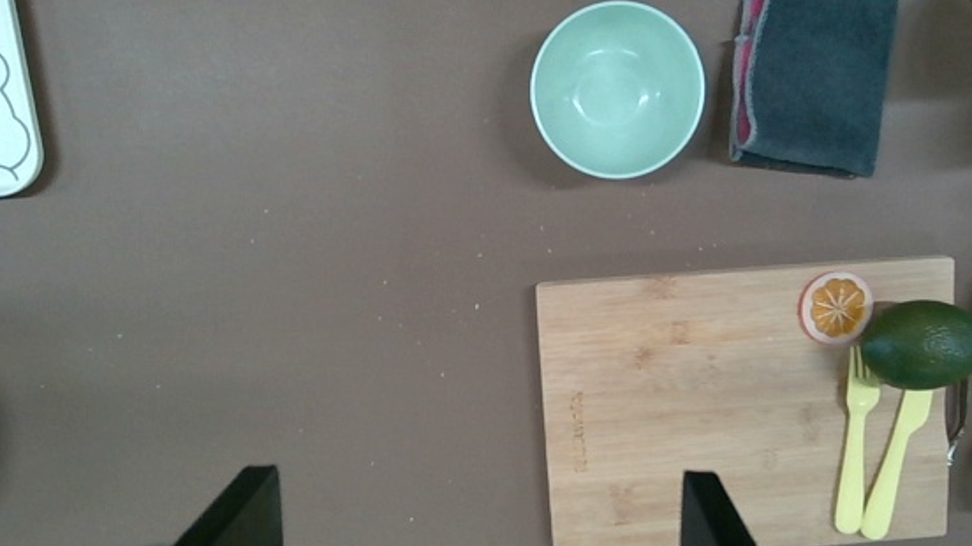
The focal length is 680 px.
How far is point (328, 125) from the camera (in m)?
0.520
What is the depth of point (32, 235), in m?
0.528
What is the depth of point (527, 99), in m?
0.520
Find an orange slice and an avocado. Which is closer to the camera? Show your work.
Orange slice: at (837, 309), depth ≈ 53.1 cm
Avocado: at (925, 344), depth ≈ 47.8 cm
Compare the depths: 47.8 < 53.1
Closer: avocado
